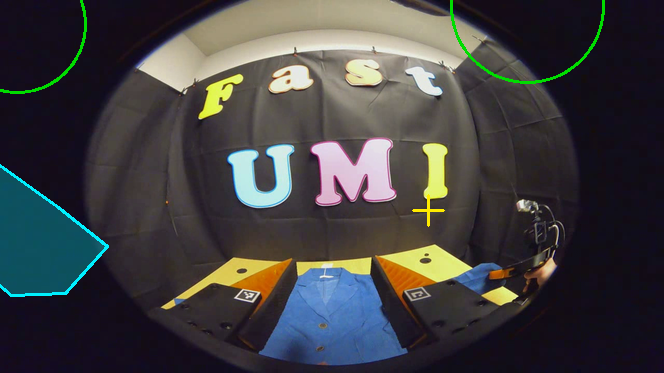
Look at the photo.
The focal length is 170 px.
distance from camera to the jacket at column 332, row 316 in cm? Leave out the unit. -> 34.6
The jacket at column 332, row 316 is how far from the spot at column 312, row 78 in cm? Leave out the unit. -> 109.6
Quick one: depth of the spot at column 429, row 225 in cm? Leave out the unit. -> 73.1
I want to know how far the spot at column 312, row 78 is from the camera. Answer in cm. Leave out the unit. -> 64.5
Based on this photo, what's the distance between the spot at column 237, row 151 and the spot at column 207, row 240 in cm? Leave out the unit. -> 65.8
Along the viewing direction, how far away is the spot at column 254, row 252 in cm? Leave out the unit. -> 81.2
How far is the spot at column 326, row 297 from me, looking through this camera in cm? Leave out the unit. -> 44.7
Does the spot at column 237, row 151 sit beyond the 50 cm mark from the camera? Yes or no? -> Yes.
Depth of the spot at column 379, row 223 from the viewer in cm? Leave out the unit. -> 73.6
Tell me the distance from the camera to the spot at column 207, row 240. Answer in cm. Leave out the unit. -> 77.8
